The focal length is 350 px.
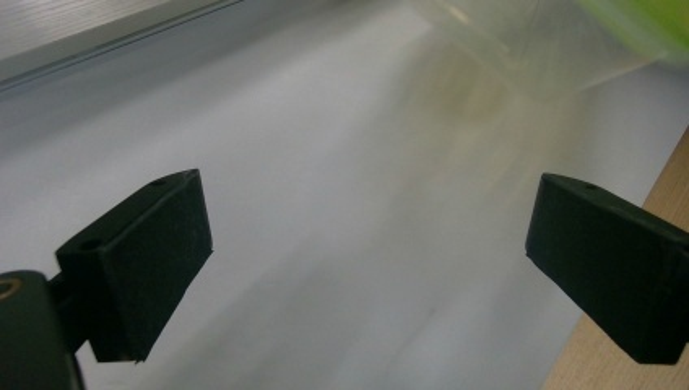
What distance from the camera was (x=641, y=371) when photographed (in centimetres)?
13.4

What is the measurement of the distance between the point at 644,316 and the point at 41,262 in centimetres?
18.0

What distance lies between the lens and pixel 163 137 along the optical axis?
16.4 cm

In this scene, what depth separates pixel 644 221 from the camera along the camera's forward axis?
0.069 meters

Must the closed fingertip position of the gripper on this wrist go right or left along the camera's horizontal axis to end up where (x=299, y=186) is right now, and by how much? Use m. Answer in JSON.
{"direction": "left", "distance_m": 0.030}

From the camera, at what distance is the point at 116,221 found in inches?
2.61

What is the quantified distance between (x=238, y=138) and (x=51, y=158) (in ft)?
0.258

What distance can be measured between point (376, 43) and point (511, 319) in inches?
6.82

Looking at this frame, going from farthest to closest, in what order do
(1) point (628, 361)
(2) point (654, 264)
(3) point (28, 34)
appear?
1. (3) point (28, 34)
2. (1) point (628, 361)
3. (2) point (654, 264)

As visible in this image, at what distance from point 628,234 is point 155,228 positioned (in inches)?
3.75

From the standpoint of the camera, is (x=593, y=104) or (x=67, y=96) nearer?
(x=67, y=96)

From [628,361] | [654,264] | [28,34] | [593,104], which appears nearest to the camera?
[654,264]

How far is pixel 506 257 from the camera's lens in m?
0.153

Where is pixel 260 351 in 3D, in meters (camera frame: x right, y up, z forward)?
(-0.029, -0.054, 0.121)

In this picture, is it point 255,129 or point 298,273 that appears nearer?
point 298,273

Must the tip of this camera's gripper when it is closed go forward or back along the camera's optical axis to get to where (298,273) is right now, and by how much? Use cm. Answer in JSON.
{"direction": "forward", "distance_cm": 2.6}

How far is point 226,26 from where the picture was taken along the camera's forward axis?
0.212m

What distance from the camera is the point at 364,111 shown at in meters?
0.189

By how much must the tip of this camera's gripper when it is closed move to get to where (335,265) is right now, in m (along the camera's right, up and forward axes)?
(-0.014, -0.026, 0.030)

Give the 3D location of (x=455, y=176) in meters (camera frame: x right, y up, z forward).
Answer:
(0.055, 0.009, 0.174)

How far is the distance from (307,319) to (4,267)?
11.1cm

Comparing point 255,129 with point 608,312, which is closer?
point 608,312

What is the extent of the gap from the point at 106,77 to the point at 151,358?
0.143m

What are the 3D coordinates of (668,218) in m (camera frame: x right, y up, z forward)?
(0.164, -0.012, 0.178)

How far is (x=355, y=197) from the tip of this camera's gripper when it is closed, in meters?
0.049

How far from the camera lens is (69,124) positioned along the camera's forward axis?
0.162 meters

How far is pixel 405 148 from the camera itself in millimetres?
179
